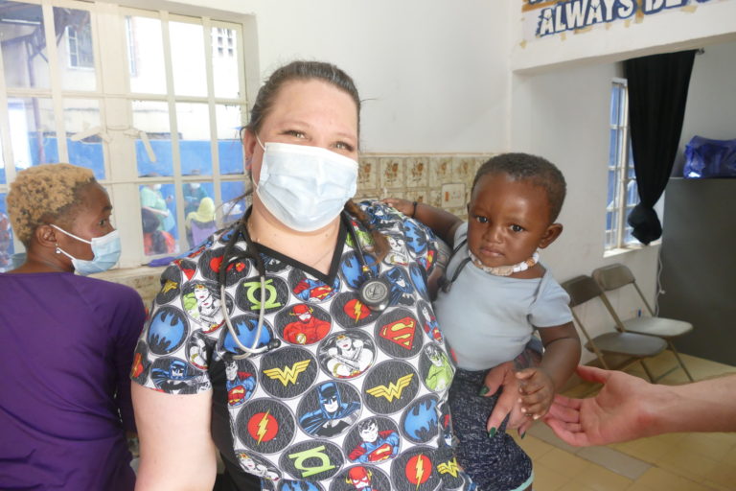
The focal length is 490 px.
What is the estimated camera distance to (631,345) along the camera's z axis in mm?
3943

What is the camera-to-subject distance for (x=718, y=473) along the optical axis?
3129mm

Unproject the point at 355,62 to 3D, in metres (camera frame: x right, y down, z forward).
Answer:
(-0.07, -0.93, 2.48)

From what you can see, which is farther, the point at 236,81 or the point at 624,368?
the point at 624,368

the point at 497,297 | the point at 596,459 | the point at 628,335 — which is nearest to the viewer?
the point at 497,297

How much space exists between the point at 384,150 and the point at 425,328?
1739 mm

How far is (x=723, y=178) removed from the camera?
4.71 m

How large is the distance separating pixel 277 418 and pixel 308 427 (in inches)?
2.3

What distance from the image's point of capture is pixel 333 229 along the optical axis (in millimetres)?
1118

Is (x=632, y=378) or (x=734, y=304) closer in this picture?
(x=632, y=378)

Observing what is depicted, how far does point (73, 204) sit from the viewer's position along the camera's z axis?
162cm

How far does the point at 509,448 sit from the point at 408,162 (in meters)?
1.77

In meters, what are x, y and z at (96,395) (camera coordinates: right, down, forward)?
(-0.83, 0.46, 1.50)

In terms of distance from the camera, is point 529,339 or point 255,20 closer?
point 529,339

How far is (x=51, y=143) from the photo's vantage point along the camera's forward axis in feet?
6.32

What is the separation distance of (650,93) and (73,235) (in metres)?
4.93

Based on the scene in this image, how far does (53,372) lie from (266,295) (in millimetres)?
867

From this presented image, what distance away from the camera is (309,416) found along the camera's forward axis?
3.01ft

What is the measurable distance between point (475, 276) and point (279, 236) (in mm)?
539

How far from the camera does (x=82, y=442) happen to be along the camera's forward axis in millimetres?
1459

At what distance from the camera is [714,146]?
4832 mm

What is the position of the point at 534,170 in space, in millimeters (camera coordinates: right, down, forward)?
(434, -196, 1275)

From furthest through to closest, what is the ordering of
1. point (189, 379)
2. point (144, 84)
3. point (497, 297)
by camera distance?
point (144, 84), point (497, 297), point (189, 379)
